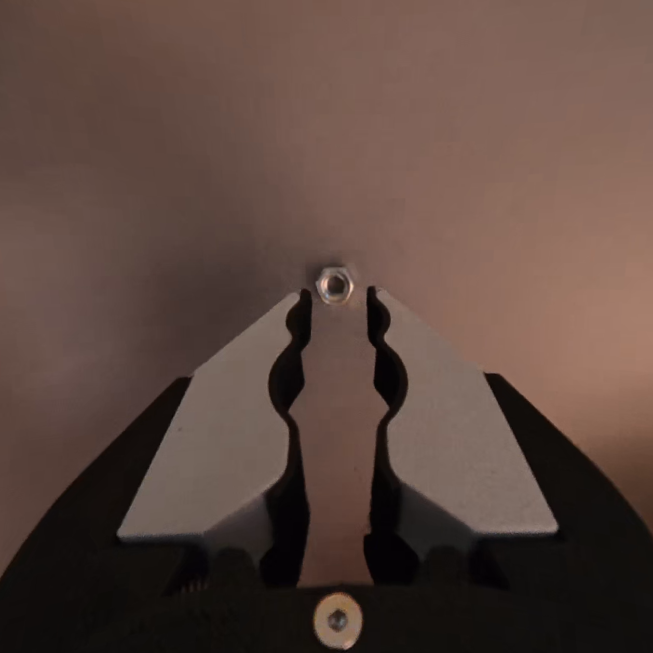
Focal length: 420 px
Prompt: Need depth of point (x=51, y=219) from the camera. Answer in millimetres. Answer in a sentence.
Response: That's 220 millimeters.

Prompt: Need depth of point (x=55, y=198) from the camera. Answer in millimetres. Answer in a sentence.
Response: That's 217 millimeters.

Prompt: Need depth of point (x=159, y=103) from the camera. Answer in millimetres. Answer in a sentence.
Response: That's 197 millimeters.

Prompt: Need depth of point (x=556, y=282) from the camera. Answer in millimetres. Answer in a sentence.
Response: That's 183 millimeters.

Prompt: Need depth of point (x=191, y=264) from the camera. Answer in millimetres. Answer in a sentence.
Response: That's 212 millimeters.

